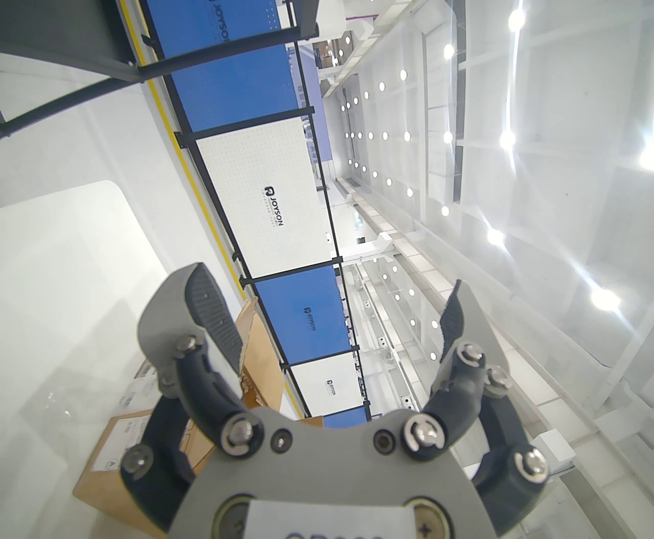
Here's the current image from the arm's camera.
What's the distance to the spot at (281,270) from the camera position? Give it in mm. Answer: Around 2971 millimeters
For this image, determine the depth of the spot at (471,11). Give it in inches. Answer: Around 120.8 inches
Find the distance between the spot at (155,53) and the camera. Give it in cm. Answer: Around 191.5 centimeters
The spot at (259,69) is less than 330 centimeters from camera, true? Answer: Yep
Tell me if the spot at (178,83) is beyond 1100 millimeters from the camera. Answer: Yep
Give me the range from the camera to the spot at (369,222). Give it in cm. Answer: Around 740.7 centimeters
